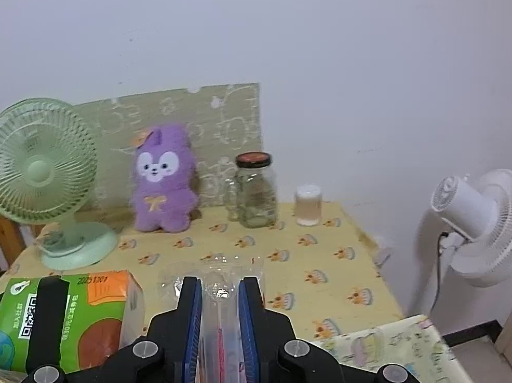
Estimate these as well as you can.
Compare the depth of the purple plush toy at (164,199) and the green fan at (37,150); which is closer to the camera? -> The green fan
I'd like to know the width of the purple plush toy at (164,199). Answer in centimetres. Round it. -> 11 cm
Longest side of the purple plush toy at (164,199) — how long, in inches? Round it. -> 9 in
